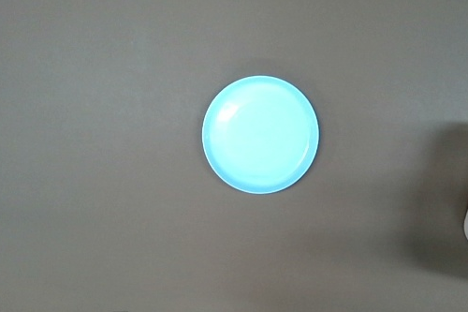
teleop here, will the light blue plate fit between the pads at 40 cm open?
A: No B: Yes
B
